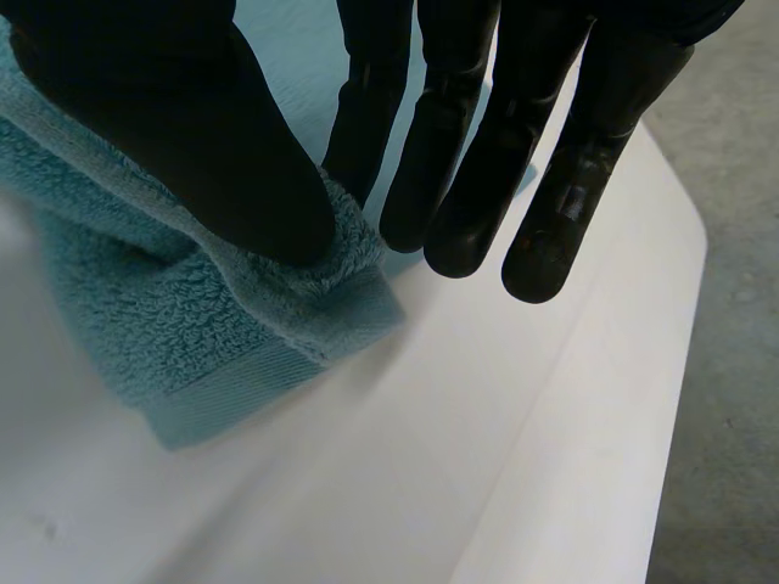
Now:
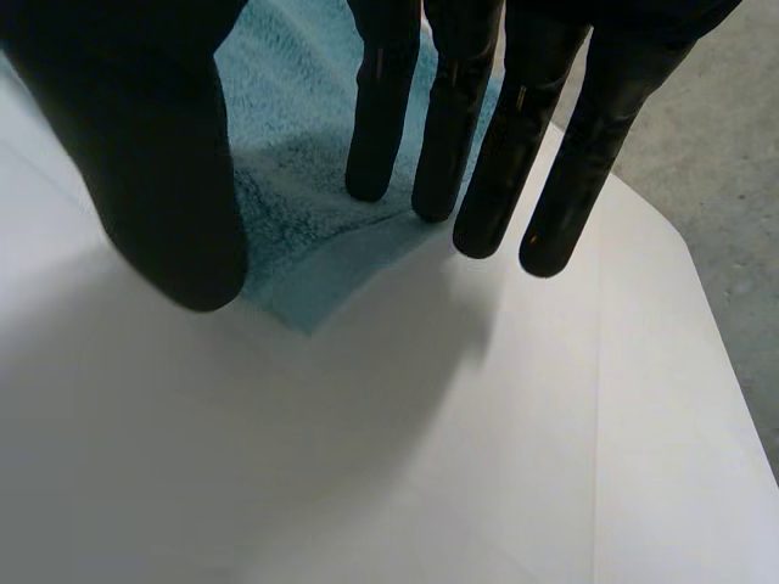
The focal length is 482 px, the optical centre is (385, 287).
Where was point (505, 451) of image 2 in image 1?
[461, 409]
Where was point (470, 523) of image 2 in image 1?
[424, 448]
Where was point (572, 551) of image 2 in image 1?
[483, 477]
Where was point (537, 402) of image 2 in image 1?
[496, 379]
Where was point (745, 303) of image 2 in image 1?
[743, 309]
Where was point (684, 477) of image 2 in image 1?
[588, 448]
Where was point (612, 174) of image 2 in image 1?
[665, 161]
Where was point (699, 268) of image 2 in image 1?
[713, 268]
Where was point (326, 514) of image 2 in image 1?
[344, 427]
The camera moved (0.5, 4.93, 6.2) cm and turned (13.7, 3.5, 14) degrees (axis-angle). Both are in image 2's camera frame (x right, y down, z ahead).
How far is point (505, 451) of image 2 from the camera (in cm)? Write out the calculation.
Same point in image 1: (461, 409)
Lens distortion: small
With the camera's turn undone = (461, 409) rotated by (-13.7, -3.5, -14) degrees = (481, 518)
Parallax in y = 518 - 451 = 67 px
Pixels from centre = 518 - 287 = 231 px
Depth = (focal length × move down - pixels from centre × move ahead) / parallax = (482 × 4.93 - 231 × 6.2) / 67 = (2376.26 - 1432.2) / 67 = 944.06 / 67 = 14.1 cm
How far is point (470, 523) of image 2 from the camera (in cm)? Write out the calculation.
Same point in image 1: (424, 448)
Lens distortion: small
With the camera's turn undone = (424, 448) rotated by (-13.7, -3.5, -14) degrees = (454, 575)
Parallax in y = 575 - 523 = 52 px
Pixels from centre = 575 - 287 = 288 px
Depth = (focal length × move down - pixels from centre × move ahead) / parallax = (482 × 4.93 - 288 × 6.2) / 52 = (2376.26 - 1785.6) / 52 = 590.66 / 52 = 11.4 cm
